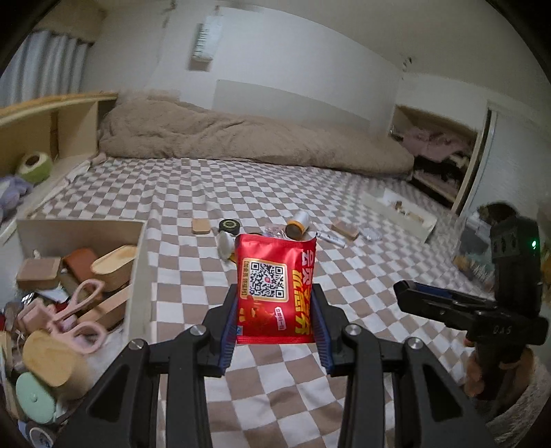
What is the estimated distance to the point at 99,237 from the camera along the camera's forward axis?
0.723 feet

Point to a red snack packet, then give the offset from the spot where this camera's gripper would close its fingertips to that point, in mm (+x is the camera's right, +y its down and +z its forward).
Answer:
(275,289), offset (1, -7, -20)

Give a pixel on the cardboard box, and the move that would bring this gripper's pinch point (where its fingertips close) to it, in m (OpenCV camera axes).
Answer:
[137,275], offset (-0.135, 0.004, 0.048)

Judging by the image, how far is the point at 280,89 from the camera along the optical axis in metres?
1.08

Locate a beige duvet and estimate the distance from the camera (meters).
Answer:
(241, 138), 0.933 meters

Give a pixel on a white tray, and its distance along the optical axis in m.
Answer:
[399,215], 0.682 m

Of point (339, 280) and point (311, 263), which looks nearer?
point (311, 263)

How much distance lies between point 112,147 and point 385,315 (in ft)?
3.60

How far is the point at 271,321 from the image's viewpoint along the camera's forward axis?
103 mm

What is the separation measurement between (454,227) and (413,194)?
367 millimetres

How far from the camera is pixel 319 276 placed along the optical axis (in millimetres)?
399

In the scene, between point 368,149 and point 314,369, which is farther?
point 368,149

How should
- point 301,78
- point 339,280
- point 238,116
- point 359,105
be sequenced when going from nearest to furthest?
1. point 339,280
2. point 238,116
3. point 301,78
4. point 359,105

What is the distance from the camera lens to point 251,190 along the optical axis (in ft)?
2.22

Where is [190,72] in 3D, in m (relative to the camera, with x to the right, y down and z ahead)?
(-0.461, -0.921, 0.854)

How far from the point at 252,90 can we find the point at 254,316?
130.3 cm

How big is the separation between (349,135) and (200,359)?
1.40 meters

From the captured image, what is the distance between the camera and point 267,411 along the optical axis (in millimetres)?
175

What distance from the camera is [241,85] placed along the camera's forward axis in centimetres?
99.6

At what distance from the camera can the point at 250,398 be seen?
0.19 meters

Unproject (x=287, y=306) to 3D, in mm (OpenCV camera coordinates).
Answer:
(7, 36, 107)
